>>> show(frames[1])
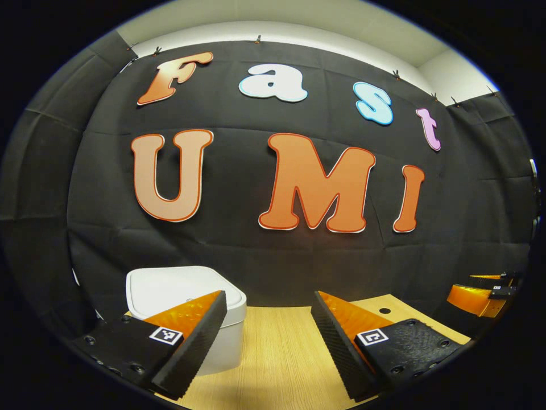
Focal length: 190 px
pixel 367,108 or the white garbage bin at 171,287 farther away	pixel 367,108
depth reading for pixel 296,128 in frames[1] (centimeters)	51
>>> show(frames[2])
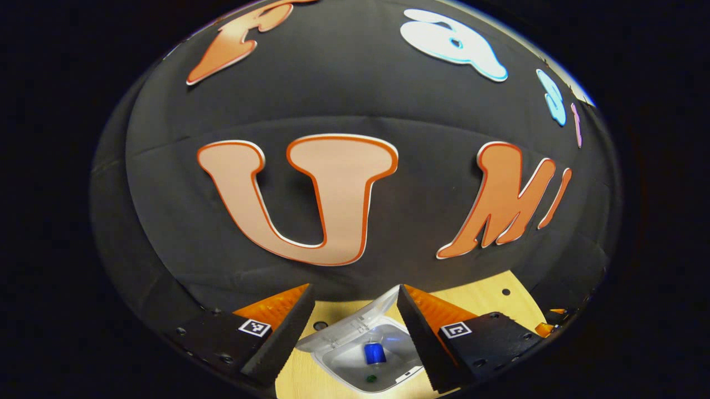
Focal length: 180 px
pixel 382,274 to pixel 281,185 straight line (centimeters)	33
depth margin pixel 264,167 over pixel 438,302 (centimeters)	15
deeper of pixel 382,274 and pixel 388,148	pixel 382,274
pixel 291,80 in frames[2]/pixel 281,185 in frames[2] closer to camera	pixel 291,80 in frames[2]
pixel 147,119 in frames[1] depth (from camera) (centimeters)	46
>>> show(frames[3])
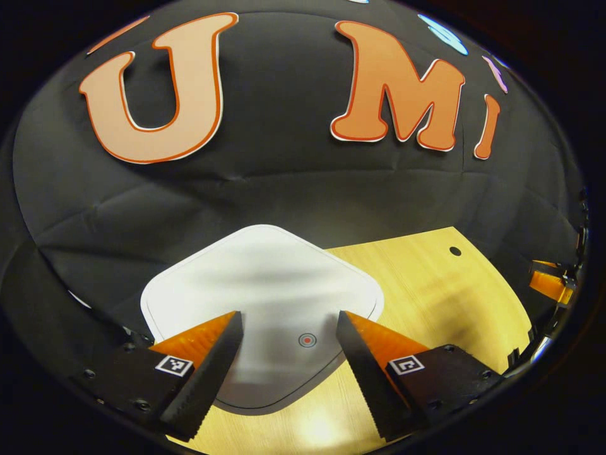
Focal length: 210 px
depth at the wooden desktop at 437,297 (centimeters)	49
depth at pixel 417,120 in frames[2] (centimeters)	22
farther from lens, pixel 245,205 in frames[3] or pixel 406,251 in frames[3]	pixel 406,251 in frames[3]
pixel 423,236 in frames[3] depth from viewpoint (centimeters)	72
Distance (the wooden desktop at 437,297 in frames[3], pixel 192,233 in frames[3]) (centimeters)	72
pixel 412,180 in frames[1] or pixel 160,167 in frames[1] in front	pixel 160,167 in frames[1]
